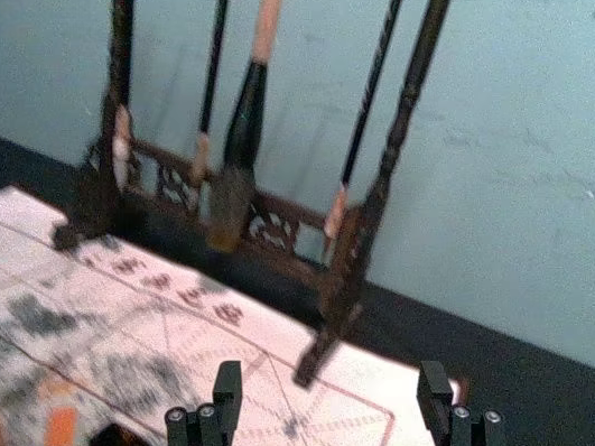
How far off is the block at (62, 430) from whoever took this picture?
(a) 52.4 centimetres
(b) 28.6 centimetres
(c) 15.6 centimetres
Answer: c
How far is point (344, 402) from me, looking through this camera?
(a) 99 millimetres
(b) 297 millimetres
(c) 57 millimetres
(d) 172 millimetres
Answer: b
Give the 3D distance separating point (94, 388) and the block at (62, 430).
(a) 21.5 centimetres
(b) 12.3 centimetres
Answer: b
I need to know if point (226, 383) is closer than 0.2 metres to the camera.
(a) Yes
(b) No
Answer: a
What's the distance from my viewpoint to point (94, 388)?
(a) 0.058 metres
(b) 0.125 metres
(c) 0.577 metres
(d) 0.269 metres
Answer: d
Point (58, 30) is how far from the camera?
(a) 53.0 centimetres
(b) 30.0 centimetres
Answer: a
